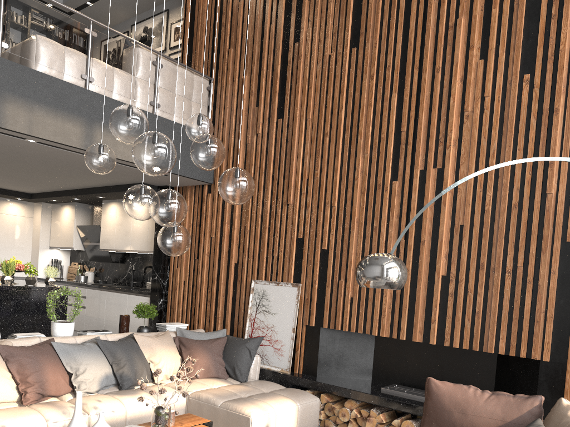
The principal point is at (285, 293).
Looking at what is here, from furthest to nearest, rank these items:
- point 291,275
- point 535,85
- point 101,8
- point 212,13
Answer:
point 101,8 > point 212,13 > point 291,275 > point 535,85

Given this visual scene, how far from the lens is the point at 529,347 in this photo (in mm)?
3970

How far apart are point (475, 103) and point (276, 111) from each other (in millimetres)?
2308

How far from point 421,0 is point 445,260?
246cm

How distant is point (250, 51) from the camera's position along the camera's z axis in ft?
19.5

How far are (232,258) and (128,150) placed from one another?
1703 millimetres

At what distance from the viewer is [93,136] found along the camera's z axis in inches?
196

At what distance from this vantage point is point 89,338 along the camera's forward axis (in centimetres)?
467

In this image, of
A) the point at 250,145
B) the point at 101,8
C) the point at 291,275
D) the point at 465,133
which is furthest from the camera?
the point at 101,8

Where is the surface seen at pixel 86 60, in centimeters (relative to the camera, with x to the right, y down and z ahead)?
(-202, -237, 497)

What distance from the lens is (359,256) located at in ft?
16.2

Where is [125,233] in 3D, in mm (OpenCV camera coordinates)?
(-2494, -931, 7618)

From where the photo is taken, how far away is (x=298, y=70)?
5440mm

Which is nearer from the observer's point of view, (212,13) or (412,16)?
(412,16)

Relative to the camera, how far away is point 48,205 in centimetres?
906

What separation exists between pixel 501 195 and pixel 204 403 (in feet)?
10.4

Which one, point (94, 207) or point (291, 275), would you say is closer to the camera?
point (291, 275)

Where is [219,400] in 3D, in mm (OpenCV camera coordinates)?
(-585, 962, 4361)

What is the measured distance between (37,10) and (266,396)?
418 cm

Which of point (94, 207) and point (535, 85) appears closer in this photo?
point (535, 85)

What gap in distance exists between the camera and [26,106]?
4.45 metres

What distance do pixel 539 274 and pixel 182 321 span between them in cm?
440

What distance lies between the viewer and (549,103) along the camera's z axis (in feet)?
12.8
